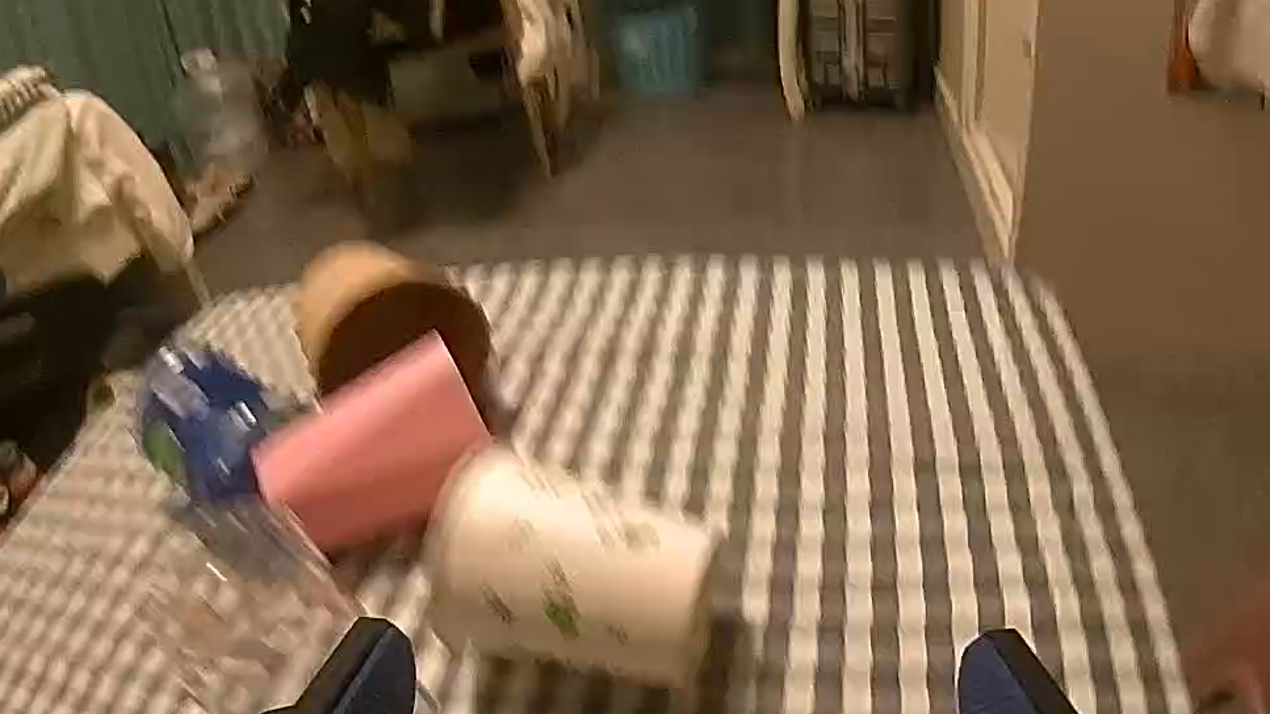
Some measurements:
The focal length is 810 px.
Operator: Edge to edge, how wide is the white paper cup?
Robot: Approximately 5.4 cm
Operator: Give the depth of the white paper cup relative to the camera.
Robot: Approximately 23.3 cm
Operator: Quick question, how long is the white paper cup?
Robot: Approximately 8.7 cm
